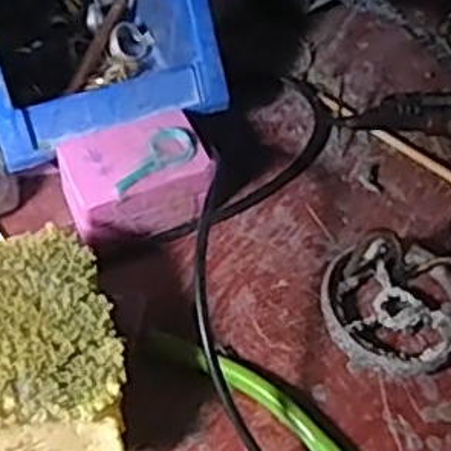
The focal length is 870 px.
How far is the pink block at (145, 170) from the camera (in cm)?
44.1
